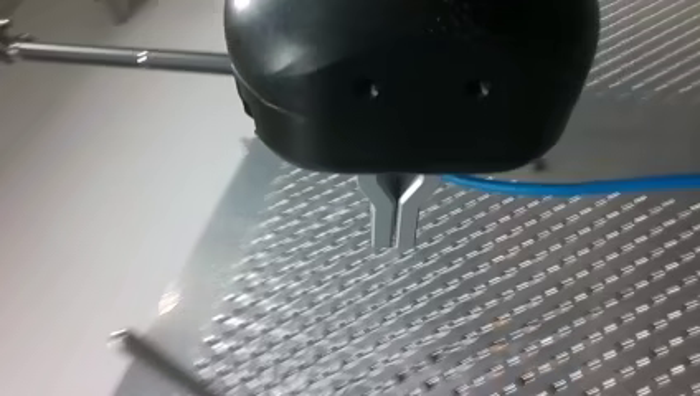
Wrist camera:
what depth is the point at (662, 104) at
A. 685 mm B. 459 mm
B.
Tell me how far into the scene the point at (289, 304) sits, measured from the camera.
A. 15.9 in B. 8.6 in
A.
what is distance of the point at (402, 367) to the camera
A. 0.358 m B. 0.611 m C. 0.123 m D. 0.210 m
A.
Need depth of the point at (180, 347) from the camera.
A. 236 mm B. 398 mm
B.
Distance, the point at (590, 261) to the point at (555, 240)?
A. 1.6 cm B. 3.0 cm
B.
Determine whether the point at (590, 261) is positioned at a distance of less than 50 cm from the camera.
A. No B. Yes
B.
